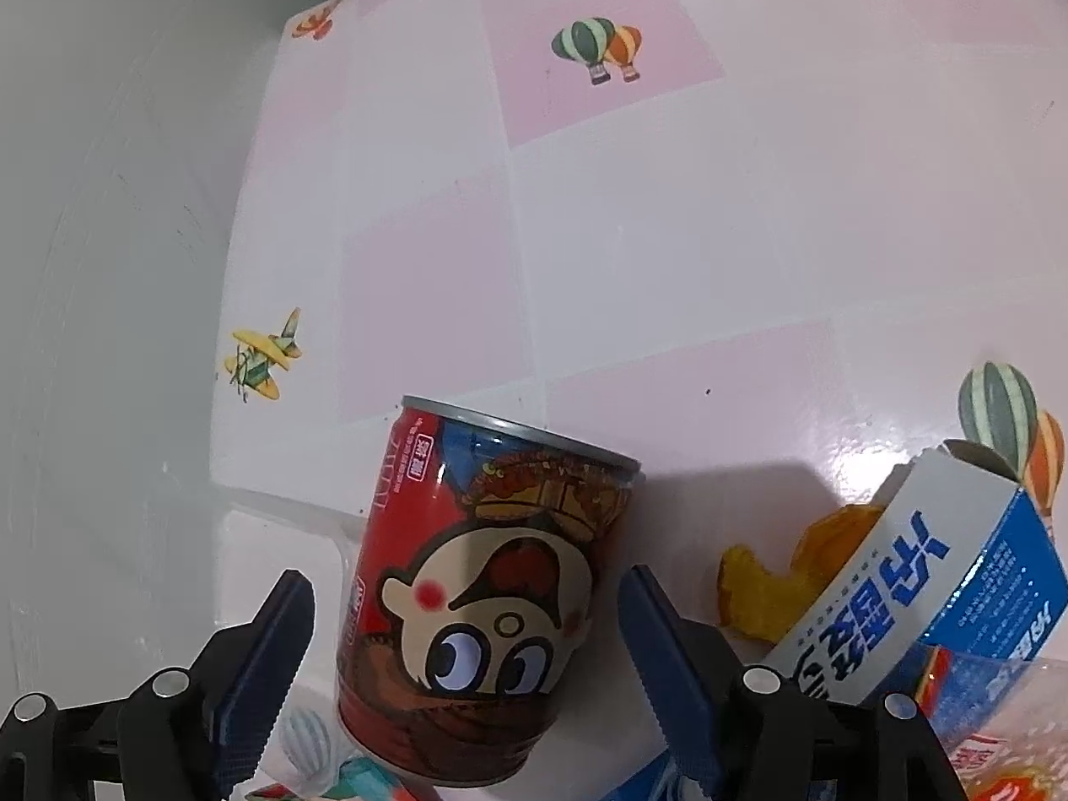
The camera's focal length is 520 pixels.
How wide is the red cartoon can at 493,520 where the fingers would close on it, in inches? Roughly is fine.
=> 2 in
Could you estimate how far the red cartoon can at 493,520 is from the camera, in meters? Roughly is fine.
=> 0.09 m
